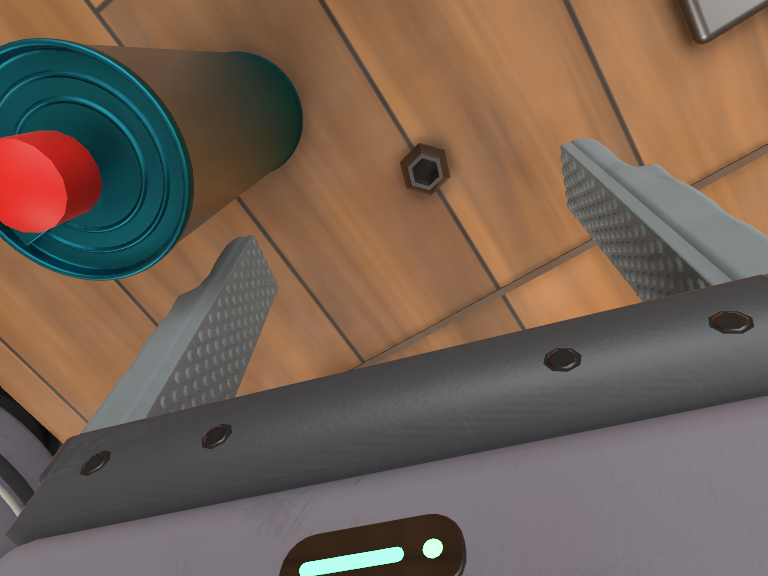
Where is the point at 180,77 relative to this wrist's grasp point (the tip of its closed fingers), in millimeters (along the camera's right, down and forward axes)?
(-63, -33, -47)

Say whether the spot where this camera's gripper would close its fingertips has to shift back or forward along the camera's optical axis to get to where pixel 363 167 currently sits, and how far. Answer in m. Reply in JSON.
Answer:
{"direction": "forward", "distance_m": 0.074}

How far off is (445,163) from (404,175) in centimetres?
2.1

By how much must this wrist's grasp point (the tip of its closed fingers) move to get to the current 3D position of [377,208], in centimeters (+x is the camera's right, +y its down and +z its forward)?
(-1.2, -1.8, 8.2)

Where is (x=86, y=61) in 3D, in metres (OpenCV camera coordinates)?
(-0.068, -0.052, 0.116)

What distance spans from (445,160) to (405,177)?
21mm

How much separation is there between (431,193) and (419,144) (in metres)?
0.024

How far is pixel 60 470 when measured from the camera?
80mm

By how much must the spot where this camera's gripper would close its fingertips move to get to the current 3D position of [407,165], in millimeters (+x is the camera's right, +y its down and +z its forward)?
(3, -35, 63)

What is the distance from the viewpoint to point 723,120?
24.0 centimetres

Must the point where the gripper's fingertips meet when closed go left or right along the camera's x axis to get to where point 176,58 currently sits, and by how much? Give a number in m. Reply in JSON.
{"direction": "left", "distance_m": 0.069}

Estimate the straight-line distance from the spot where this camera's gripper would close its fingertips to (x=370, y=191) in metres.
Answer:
0.084

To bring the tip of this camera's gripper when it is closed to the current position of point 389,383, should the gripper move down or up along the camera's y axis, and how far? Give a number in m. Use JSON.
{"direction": "down", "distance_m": 0.038}

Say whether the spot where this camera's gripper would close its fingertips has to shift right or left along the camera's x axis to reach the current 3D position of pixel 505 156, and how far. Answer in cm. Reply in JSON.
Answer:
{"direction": "right", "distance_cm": 5.1}

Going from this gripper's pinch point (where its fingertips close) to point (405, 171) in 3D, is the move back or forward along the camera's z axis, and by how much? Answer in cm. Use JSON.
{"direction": "forward", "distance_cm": 6.6}

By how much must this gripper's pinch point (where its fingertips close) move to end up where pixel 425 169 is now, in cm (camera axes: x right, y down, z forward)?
(1.2, -3.6, 7.2)

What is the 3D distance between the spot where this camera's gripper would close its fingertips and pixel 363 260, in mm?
96

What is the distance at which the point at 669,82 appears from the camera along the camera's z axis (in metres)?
0.235

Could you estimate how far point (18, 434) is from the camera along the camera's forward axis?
53.3 cm

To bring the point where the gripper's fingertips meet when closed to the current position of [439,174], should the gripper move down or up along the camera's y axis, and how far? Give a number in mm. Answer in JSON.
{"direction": "up", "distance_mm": 31}
